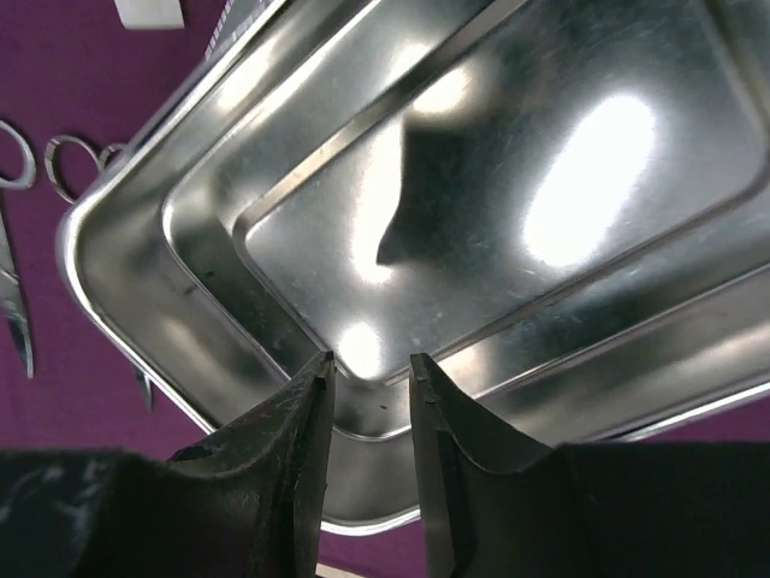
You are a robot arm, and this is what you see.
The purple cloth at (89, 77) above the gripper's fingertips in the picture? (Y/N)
Y

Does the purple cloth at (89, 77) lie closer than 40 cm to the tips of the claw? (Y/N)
Y

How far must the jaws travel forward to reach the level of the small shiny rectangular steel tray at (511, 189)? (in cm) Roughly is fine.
5

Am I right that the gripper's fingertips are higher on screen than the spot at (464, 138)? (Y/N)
N

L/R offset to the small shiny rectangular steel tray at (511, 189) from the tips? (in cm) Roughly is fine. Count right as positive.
5

